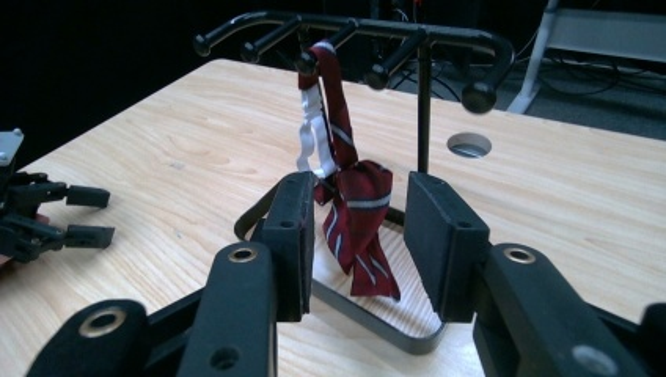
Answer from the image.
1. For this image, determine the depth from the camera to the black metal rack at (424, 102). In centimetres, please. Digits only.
21.0
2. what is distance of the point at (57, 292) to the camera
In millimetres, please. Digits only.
327
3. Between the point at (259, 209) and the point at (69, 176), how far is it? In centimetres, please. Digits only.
32.0
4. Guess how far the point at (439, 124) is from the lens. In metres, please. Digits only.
0.437
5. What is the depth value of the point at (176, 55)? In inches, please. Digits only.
46.9
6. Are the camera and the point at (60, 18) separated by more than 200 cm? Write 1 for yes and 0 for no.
0
